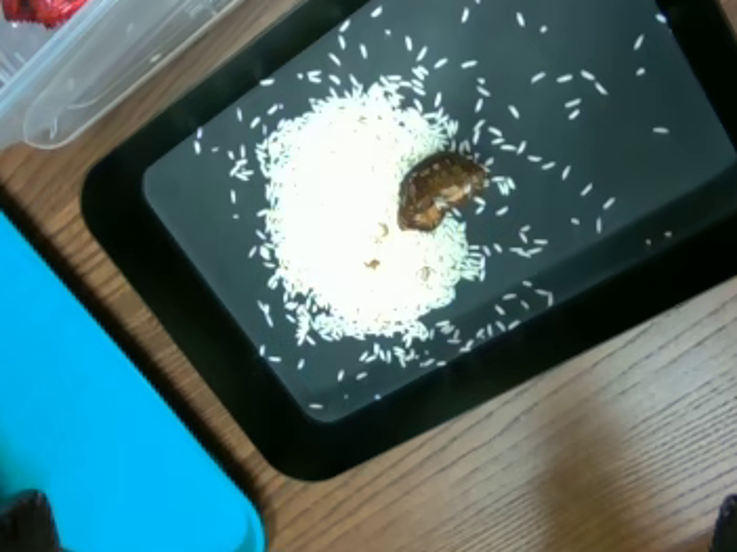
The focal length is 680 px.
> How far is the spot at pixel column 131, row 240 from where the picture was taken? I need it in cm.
about 33.9cm
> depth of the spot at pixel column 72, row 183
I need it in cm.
about 35.3cm
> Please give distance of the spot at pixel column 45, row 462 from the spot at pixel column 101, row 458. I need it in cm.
about 3.9cm
